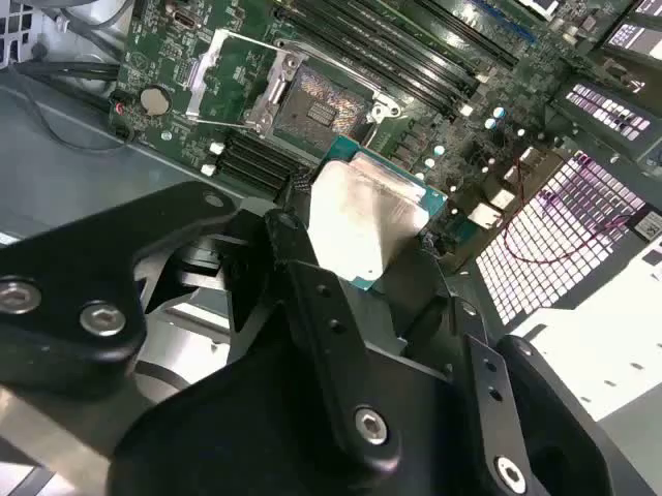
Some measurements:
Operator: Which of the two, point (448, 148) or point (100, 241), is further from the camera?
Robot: Probably point (448, 148).
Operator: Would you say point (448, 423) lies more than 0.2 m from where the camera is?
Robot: nope
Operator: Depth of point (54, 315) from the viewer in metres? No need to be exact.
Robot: 0.06 m, roughly.
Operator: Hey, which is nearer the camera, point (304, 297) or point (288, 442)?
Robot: I'd say point (288, 442).
